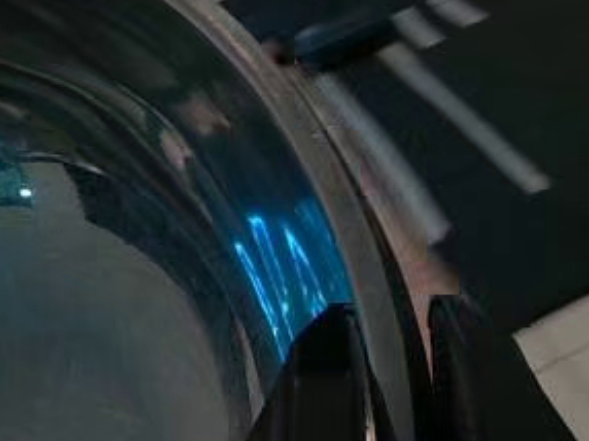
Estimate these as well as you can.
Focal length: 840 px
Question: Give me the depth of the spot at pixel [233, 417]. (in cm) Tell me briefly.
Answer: It's roughly 11.9 cm from the lens.

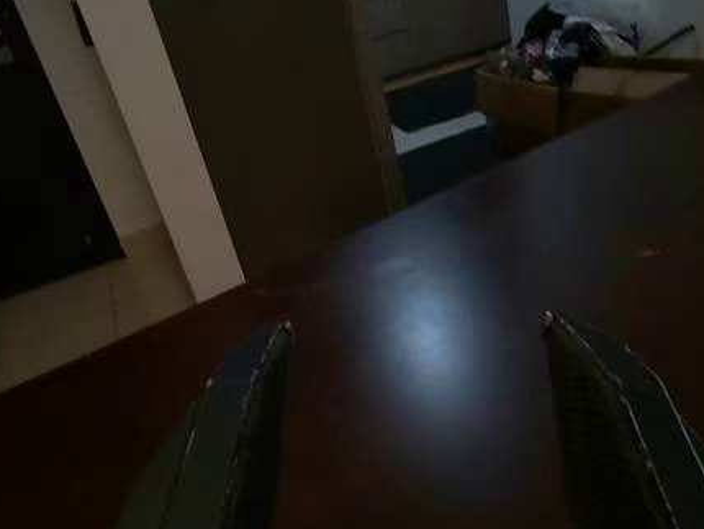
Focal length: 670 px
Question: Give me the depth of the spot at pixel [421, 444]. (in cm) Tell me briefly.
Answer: It's roughly 38.8 cm from the lens.

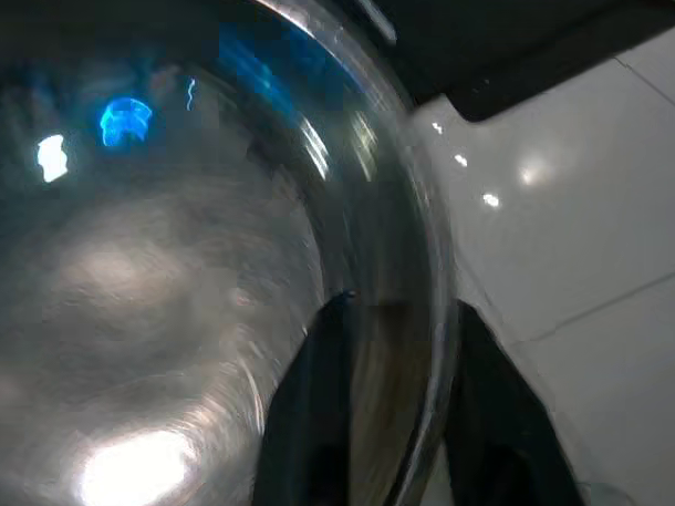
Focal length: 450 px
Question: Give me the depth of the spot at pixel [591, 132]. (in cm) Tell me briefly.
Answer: It's roughly 89.3 cm from the lens.

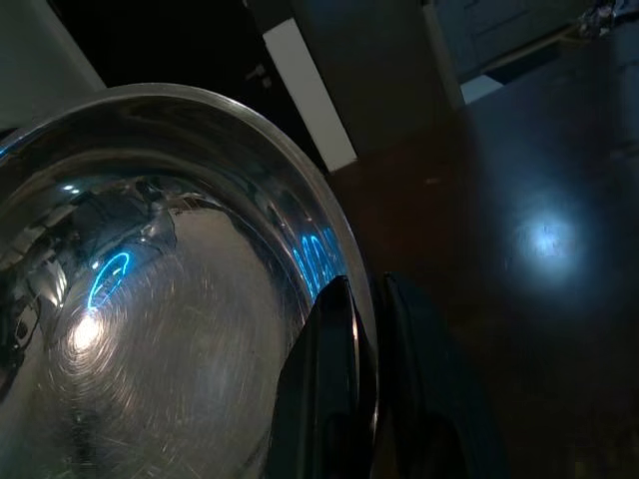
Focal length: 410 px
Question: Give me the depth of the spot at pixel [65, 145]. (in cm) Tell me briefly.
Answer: It's roughly 13.4 cm from the lens.

